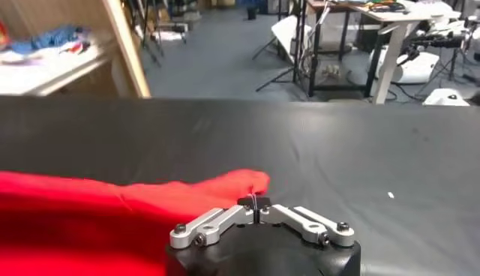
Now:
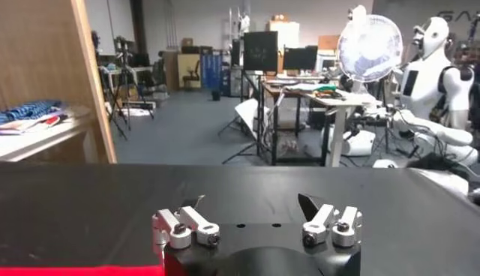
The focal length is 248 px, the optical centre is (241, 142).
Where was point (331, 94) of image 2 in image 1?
[391, 6]
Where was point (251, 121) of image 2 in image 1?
[289, 43]
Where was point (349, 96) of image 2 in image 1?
[414, 7]
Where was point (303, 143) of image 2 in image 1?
[347, 68]
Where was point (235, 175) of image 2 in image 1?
[259, 112]
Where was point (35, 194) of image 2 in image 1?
[57, 130]
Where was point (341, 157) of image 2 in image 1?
[390, 86]
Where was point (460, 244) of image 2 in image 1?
out of view
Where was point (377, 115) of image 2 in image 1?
[449, 33]
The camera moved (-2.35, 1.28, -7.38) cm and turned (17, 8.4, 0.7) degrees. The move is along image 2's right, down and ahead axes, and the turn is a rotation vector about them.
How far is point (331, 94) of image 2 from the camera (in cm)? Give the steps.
Same point in image 1: (391, 6)
Lens distortion: small
With the camera's turn undone = (391, 6) rotated by (-17, -8.4, -0.7) degrees = (332, 95)
Parallax in x = 332 - 331 = 1 px, too small to triangulate
Estimated depth ≈ 162.8 cm
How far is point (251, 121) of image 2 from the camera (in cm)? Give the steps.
Same point in image 1: (289, 43)
Lens distortion: small
With the camera's turn undone = (289, 43) rotated by (-17, -8.4, -0.7) degrees = (249, 122)
Parallax in x = 249 - 251 = -2 px, too small to triangulate
Estimated depth ≈ 333.3 cm
